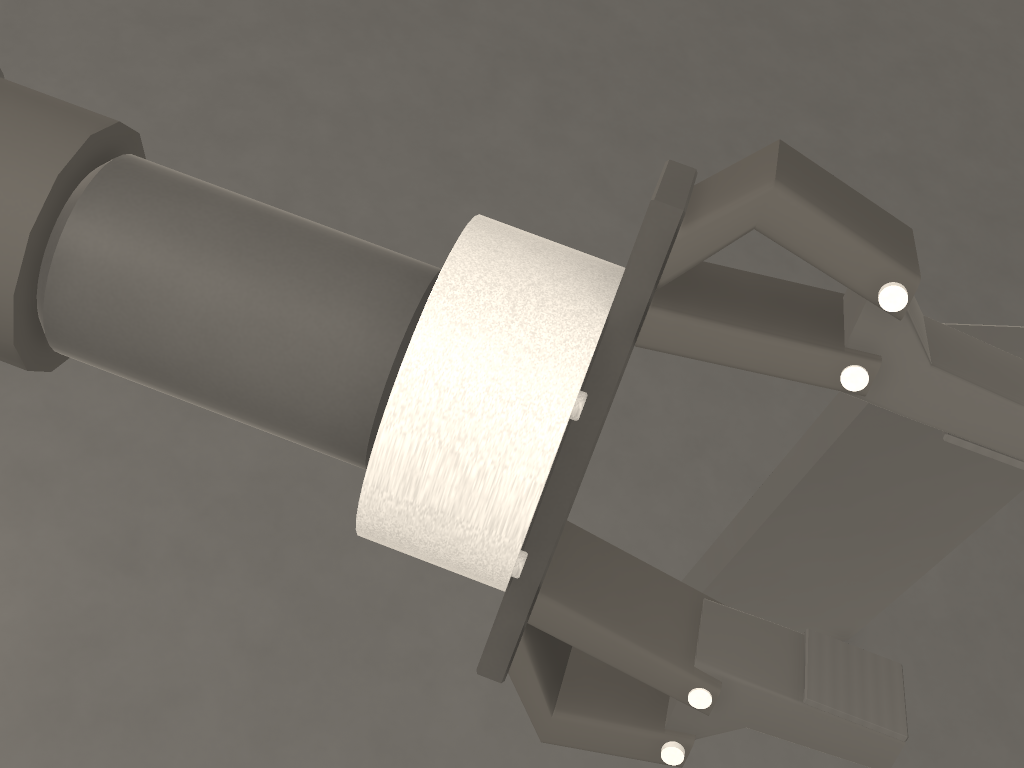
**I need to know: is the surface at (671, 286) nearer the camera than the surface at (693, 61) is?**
Yes

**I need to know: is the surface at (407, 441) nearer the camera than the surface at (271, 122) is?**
Yes

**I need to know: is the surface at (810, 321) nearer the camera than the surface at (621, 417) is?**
Yes

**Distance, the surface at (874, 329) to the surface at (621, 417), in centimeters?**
142.0

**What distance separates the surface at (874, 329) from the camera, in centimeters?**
21.8

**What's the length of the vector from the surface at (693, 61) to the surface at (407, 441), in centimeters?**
190.9

